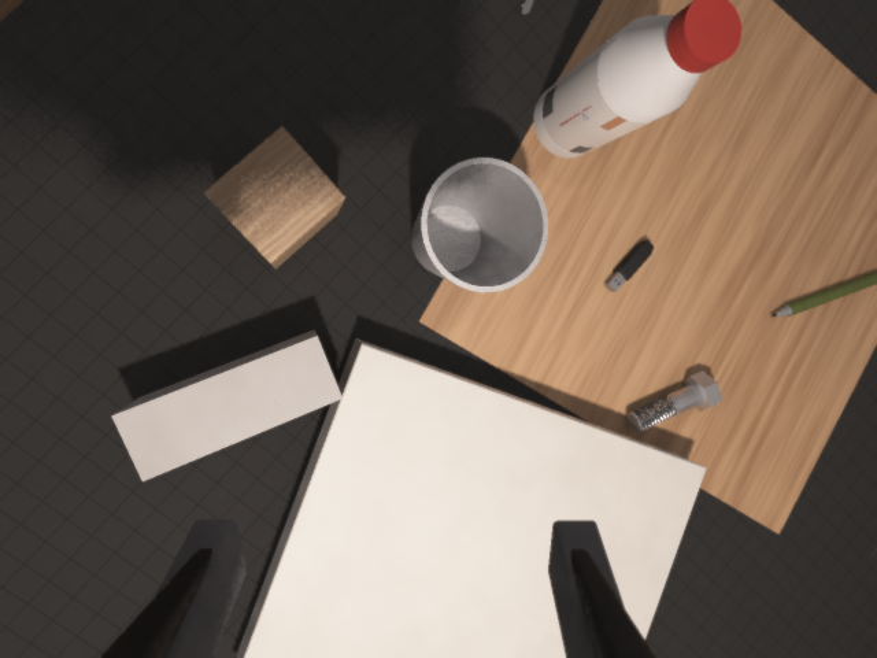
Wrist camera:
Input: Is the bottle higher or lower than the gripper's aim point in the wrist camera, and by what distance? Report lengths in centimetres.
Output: up 8.8 cm
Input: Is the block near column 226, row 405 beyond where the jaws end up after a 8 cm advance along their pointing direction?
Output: yes
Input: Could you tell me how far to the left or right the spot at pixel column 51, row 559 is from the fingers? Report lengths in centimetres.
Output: left 22.0 cm
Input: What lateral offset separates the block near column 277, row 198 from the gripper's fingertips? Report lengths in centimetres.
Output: left 7.3 cm
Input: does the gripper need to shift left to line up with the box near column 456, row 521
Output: no
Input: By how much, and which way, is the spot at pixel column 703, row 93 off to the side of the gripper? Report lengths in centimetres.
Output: right 20.2 cm
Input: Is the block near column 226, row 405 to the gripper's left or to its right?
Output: left
